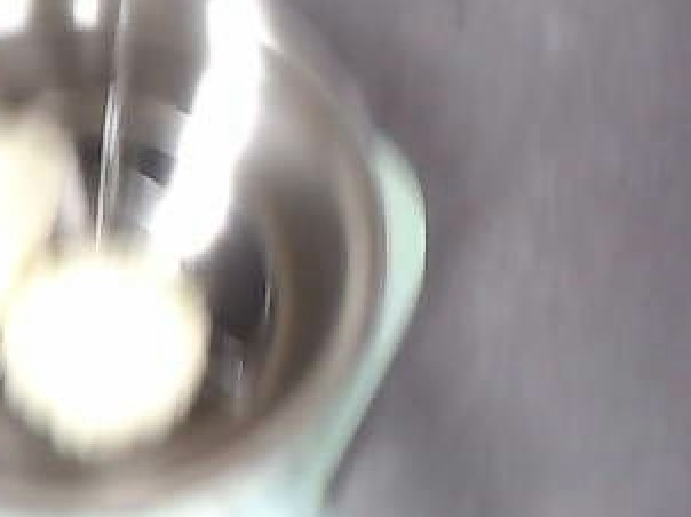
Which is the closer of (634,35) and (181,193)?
(181,193)

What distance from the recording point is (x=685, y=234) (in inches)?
17.12

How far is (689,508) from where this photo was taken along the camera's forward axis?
0.412 m

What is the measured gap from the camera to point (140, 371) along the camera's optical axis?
0.864 feet

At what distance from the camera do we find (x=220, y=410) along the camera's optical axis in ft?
0.889

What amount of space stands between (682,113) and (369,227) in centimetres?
22.7

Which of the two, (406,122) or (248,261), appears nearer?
(248,261)

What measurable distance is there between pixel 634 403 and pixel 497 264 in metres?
0.076

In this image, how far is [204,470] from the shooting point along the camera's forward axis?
0.245 metres

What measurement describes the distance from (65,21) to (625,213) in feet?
0.822

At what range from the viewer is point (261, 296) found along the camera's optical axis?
293 mm

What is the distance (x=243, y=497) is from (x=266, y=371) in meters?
0.035

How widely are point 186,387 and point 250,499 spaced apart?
0.034 meters

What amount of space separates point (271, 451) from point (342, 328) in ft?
0.122

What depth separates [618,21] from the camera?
1.471 feet

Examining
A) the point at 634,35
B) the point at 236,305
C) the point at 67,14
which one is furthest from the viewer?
the point at 634,35

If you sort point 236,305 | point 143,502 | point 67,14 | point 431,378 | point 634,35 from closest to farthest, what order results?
point 143,502 → point 67,14 → point 236,305 → point 431,378 → point 634,35

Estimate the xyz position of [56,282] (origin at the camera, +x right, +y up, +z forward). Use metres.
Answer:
(-0.076, -0.006, 0.267)

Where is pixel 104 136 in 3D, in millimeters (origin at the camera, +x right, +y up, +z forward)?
(-68, 35, 292)

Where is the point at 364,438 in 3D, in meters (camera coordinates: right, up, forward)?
(0.008, -0.069, 0.395)

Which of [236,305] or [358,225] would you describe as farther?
[236,305]

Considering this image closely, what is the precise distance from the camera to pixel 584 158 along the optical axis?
434mm

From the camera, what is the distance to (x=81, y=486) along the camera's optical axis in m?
0.243
